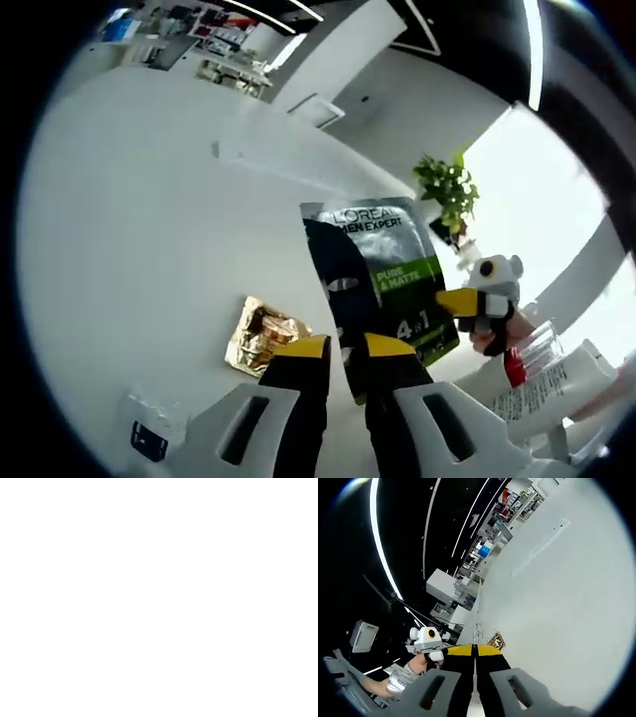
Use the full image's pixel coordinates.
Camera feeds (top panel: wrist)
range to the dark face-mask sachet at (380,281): 15 centimetres
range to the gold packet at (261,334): 14 centimetres
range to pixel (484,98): 161 centimetres
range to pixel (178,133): 22 centimetres
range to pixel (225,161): 26 centimetres
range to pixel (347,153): 94 centimetres
